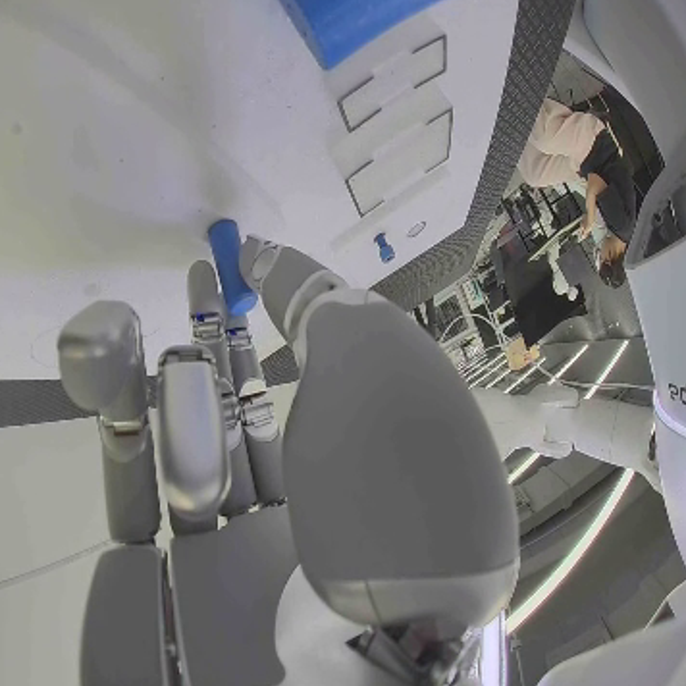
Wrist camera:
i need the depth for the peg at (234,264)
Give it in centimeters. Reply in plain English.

The peg at (234,264) is at a depth of 11 cm.

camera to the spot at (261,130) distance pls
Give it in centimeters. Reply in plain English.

The camera sees the spot at (261,130) at a depth of 10 cm.

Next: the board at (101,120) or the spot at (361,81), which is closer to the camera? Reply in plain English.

Between the board at (101,120) and the spot at (361,81), the one that comes first in depth is the board at (101,120).

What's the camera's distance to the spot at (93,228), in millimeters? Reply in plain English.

The distance between the lens and the spot at (93,228) is 82 mm.

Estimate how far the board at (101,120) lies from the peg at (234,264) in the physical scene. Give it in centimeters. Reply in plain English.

Measured point to point, the peg at (234,264) and the board at (101,120) are 8 cm apart.

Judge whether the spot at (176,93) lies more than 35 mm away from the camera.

Yes.

